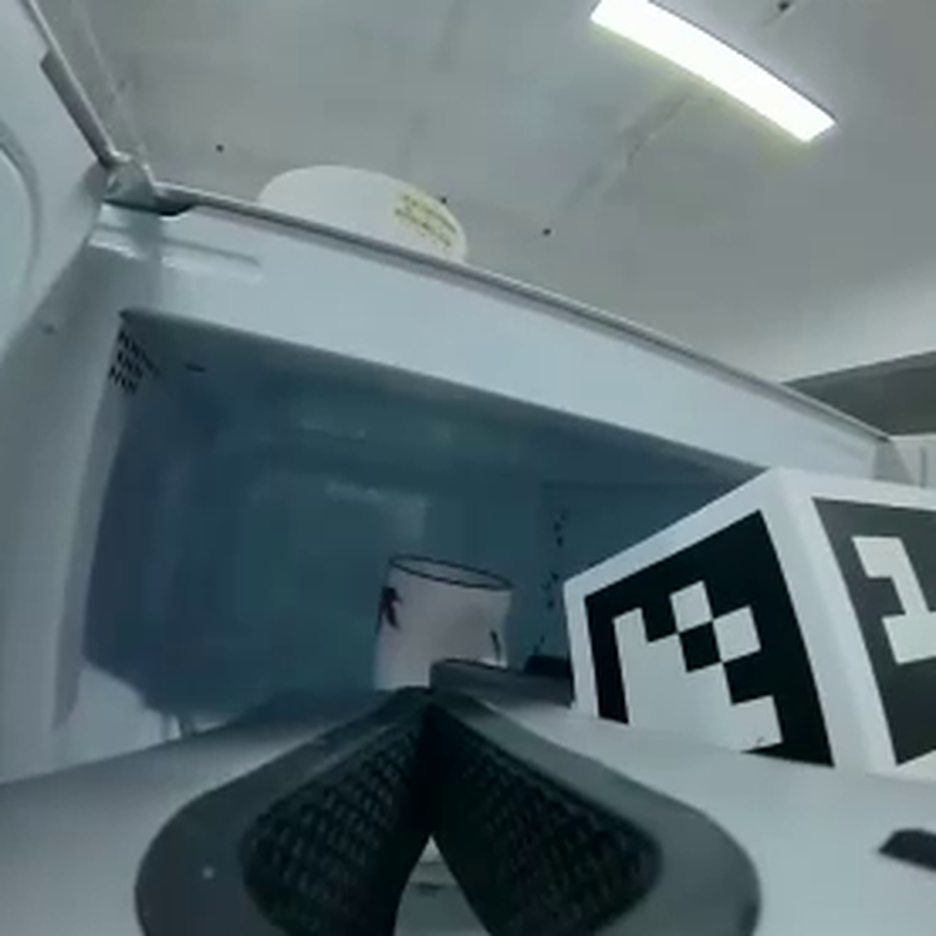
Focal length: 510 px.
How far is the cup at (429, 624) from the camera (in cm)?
28.3
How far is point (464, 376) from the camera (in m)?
0.142
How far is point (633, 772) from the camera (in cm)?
6.9
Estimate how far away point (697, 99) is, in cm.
271.1
